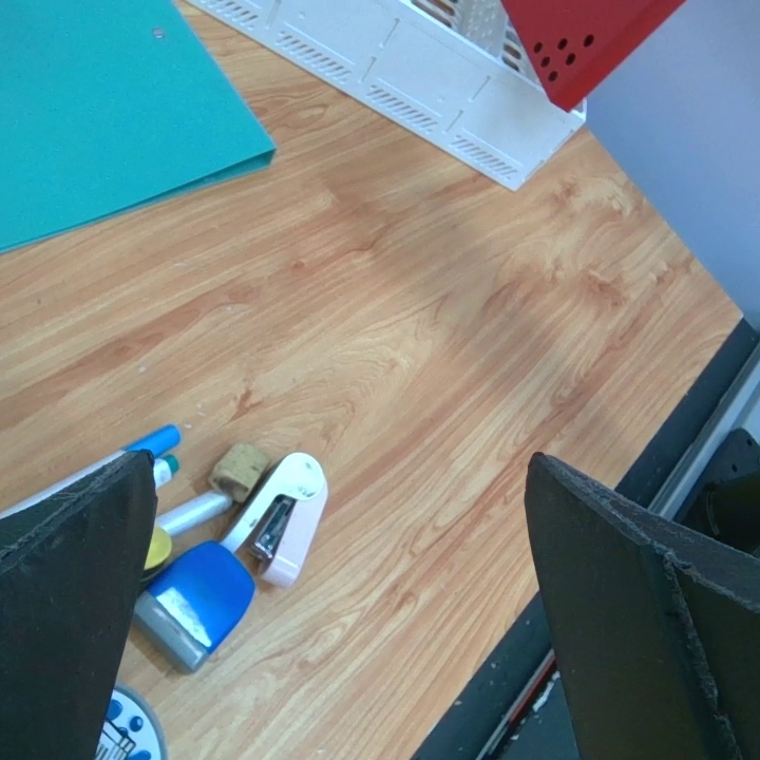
With an aperture of 0.02 metres, is the gripper wide enough for the blue-and-grey block near (196,590)? Format: JSON
=> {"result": false}
Would the blue-and-grey block near (196,590) have to shift to the right or to the left to be centred horizontally in the shot? Format: JSON
=> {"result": "right"}
